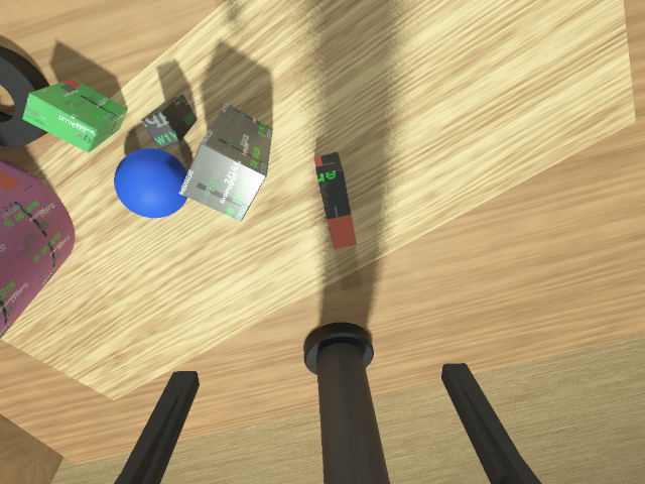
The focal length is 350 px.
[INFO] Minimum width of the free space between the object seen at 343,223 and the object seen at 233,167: 43 mm
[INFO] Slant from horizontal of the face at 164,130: 1°
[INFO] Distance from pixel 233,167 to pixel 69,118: 120 mm
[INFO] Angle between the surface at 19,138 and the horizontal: 0°
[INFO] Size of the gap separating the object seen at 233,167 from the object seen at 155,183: 22 mm
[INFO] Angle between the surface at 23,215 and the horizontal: 89°
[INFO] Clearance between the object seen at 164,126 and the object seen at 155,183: 16 mm
